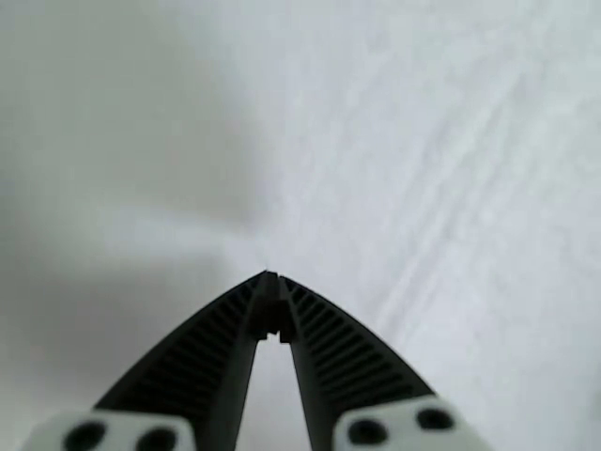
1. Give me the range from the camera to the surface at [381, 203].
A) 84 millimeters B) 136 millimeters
B) 136 millimeters
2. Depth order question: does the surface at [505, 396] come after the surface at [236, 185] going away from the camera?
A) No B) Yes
B) Yes
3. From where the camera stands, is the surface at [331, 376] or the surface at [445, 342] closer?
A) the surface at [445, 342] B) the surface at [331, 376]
B) the surface at [331, 376]
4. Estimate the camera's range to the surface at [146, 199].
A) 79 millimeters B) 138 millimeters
B) 138 millimeters
